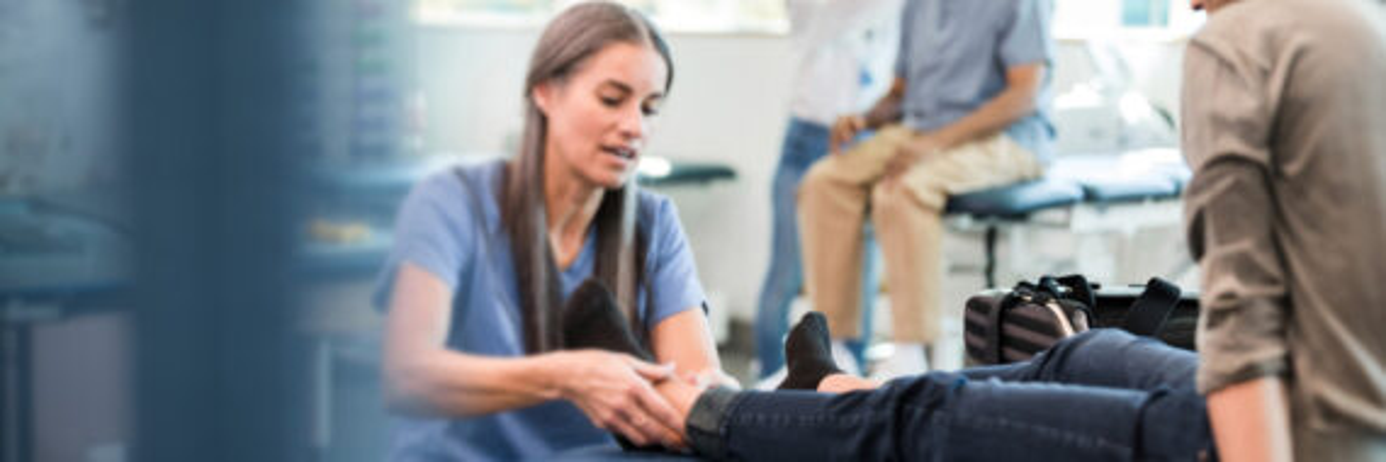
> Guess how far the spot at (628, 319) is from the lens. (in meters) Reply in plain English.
The spot at (628, 319) lies at roughly 3.5 m from the camera.
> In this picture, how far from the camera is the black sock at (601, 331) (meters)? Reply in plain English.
The black sock at (601, 331) is at a depth of 3.5 m.
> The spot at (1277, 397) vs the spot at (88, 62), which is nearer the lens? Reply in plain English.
From the camera's viewpoint, the closer of the spot at (1277, 397) and the spot at (88, 62) is the spot at (88, 62).
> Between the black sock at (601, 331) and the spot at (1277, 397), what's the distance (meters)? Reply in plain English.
In the real scene, the black sock at (601, 331) and the spot at (1277, 397) are separated by 0.9 m, point to point.
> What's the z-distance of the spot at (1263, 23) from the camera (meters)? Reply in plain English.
The spot at (1263, 23) lies at roughly 3.1 m from the camera.
